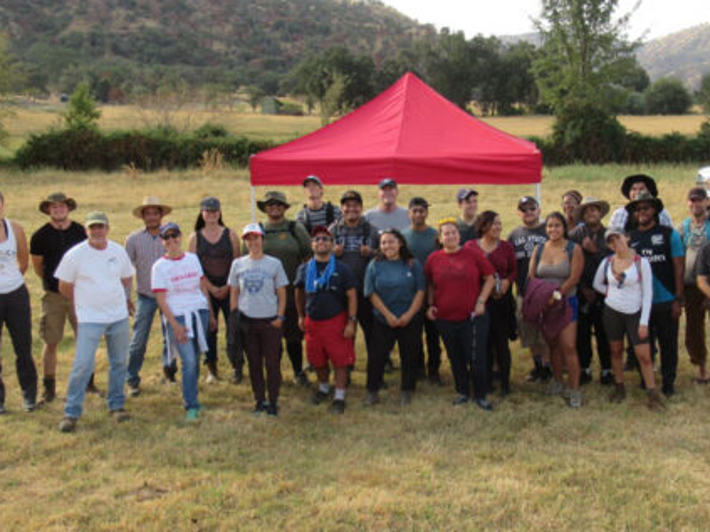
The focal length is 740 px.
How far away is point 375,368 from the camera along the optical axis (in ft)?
20.2

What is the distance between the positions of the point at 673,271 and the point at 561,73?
34.5 metres

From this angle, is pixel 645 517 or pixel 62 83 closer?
pixel 645 517

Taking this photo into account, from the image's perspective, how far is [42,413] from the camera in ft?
20.2

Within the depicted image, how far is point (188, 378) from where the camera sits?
5.87 m

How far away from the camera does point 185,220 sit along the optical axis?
16.3 meters

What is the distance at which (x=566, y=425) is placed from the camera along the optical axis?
5.51 meters

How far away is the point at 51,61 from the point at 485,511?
67889mm

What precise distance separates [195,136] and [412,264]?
959 inches

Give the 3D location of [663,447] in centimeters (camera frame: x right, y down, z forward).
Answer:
(216, 127, 504)

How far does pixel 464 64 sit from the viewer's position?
55833 mm

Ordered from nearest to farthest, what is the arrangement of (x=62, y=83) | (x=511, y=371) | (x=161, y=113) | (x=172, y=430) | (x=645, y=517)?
(x=645, y=517) → (x=172, y=430) → (x=511, y=371) → (x=161, y=113) → (x=62, y=83)

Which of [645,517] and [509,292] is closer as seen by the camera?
[645,517]

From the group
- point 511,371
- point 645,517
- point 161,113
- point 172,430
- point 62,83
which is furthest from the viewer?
point 62,83

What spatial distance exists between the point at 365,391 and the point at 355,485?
1838 millimetres

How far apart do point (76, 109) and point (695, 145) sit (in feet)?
81.0

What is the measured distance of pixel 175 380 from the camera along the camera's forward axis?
6.94m

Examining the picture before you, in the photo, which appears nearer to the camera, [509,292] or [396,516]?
[396,516]

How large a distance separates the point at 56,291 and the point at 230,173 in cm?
2037

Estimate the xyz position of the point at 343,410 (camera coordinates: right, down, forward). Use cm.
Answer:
(-9, 117, 602)

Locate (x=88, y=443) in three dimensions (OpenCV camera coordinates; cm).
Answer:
(-194, 130, 552)

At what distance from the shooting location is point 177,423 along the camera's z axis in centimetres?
585

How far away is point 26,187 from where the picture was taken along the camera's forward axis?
23.6 metres
